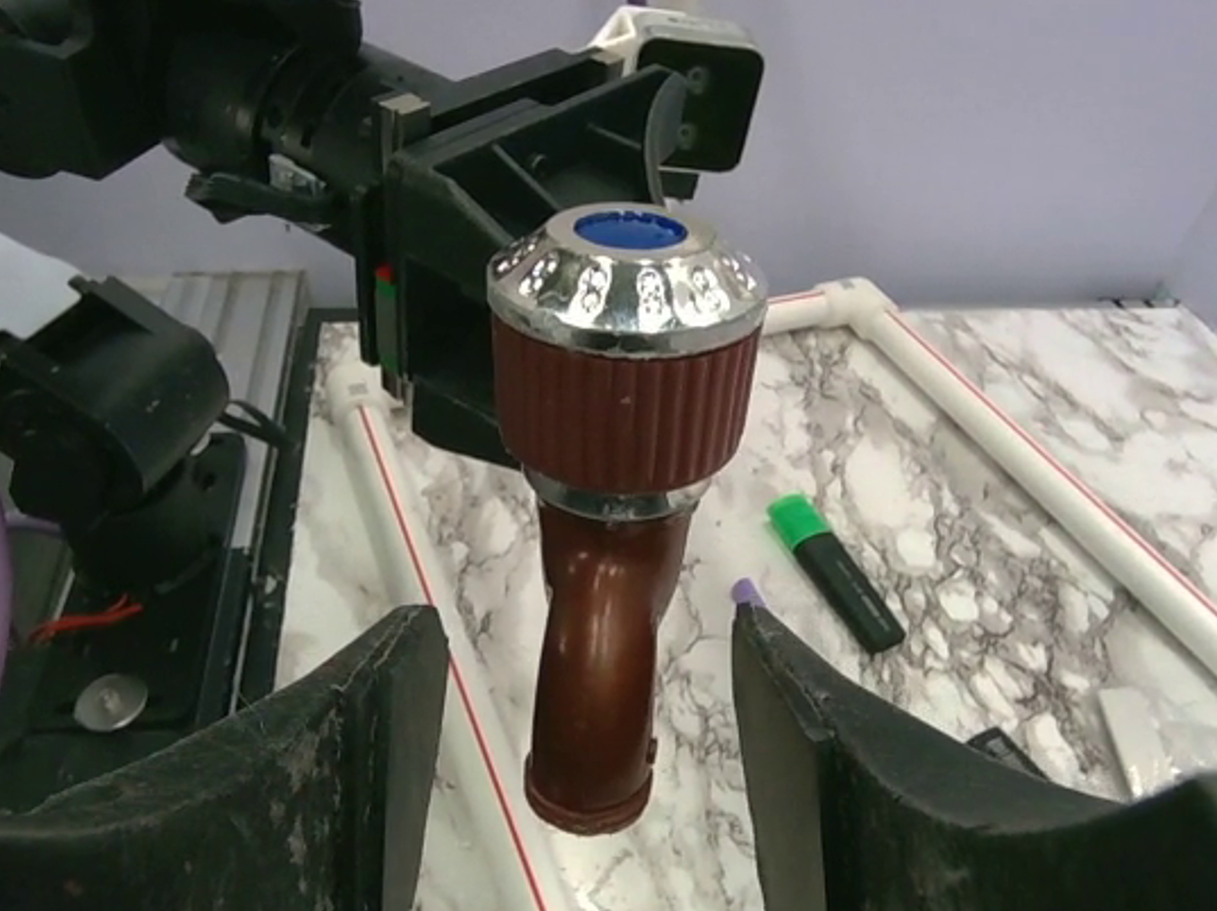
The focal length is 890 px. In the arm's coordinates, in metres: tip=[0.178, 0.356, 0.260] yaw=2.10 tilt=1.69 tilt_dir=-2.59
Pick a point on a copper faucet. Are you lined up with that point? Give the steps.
Copper faucet: pixel (617, 418)
Where the gripper would land, going straight down: (584, 630)
Gap right in the image ≈ 0.001 m
Gap up in the image ≈ -0.005 m, ignoring height (the point only appears above the landing spot because of the viewpoint)
Image right, in the arm's axes = (cos(yaw), sin(yaw)) = (cos(2.10), sin(2.10)) = (-0.505, 0.863)
Image up, in the arm's axes = (-sin(yaw), cos(yaw)) = (-0.863, -0.505)
Move = gap right × image right + gap up × image up = 0.001 × (-0.505, 0.863) + (-0.005) × (-0.863, -0.505) = (0.004, 0.003) m
Goal = tip + move = (0.178, 0.356) + (0.004, 0.003) = (0.182, 0.359) m
Distance to move = √(0.004² + 0.003²) = 0.005 m
Lined up (within 0.02 m)? 0.005 < 0.02, so yes
